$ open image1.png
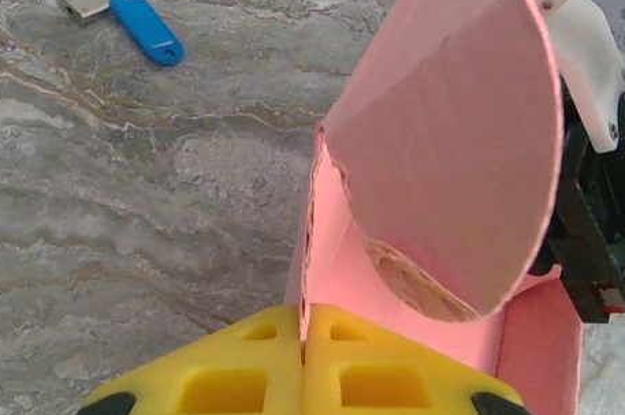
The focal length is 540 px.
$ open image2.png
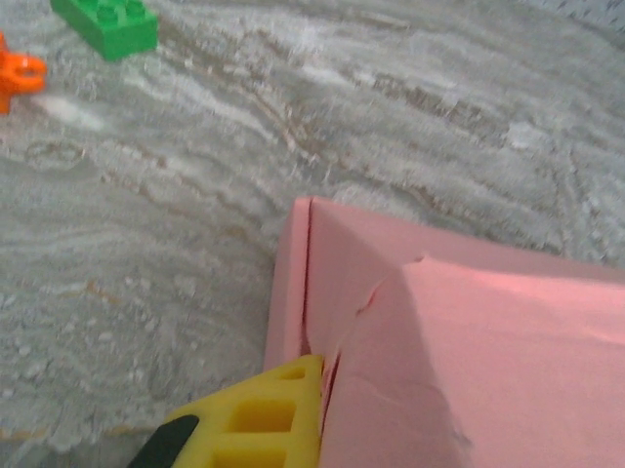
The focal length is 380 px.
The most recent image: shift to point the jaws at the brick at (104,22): 11.1 centimeters to the left; 8.6 centimeters up
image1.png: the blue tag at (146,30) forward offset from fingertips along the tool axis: 19.6 centimeters
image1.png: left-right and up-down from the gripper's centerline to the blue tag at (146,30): 7.7 centimeters to the left; 0.5 centimeters up
